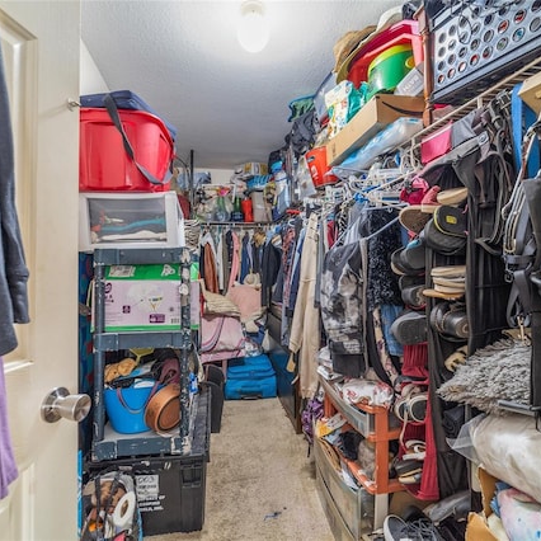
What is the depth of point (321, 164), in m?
2.312
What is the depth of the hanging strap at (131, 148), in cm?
135.8
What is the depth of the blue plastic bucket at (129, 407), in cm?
156.8
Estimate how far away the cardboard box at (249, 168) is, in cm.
414.8
